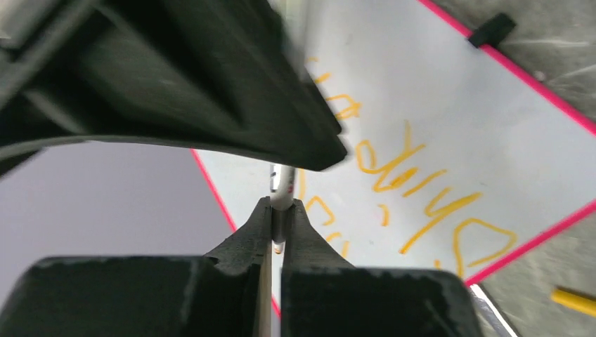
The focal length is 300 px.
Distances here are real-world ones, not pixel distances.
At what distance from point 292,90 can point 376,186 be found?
197 mm

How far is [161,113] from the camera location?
94 mm

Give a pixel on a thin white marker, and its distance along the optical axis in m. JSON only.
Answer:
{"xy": [281, 188], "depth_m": 0.121}

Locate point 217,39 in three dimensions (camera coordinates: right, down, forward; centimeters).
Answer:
(-2.2, -3.5, 8.2)

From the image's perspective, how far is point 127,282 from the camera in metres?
0.03

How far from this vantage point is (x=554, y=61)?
23.0 centimetres

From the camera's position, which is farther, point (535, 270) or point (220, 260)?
point (535, 270)

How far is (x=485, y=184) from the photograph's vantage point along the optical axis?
0.23 m

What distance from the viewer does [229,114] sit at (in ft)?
0.31

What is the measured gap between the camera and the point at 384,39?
284 millimetres

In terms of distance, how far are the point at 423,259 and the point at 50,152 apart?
0.60m

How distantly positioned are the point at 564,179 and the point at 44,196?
0.68 metres

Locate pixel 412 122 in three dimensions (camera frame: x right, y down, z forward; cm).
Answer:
(10.0, -4.1, 26.1)

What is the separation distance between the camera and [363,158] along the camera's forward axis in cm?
27.9

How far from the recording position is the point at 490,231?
8.82 inches

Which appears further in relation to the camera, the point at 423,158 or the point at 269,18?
the point at 423,158

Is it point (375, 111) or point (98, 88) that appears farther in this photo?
point (375, 111)

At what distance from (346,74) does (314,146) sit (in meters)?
0.22
